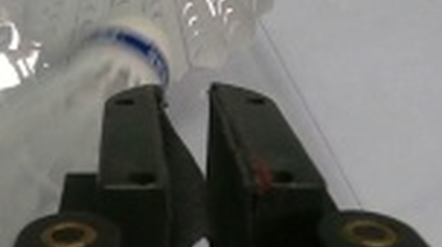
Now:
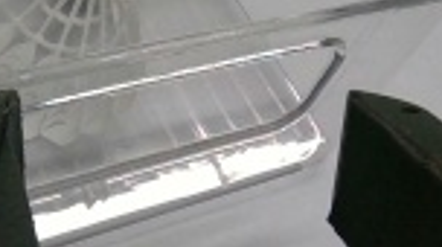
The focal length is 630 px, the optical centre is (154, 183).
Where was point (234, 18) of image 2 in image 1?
[299, 118]
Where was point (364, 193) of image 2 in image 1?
on the gripper
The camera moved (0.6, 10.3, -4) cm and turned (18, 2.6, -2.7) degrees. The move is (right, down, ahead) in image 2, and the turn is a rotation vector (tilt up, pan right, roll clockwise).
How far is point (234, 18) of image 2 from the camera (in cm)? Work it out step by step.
Same point in image 1: (299, 118)
Lens distortion: small
Without the rotation = (299, 118) rotated by (-18, -2.6, 2.7) degrees = (270, 324)
Disparity in y = 324 - 18 = 306 px
Pixels from centre = 324 - 183 = 141 px
Depth = (focal length * move down - pixels from centre * move ahead) / disparity = (630 * 10.3 - 141 * (-4)) / 306 = (6489 - (-564)) / 306 = 7053 / 306 = 23.0 cm
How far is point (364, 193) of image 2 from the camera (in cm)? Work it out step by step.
Same point in image 1: it moves with the camera, so can't triangulate
Depth ~ 10.1 cm
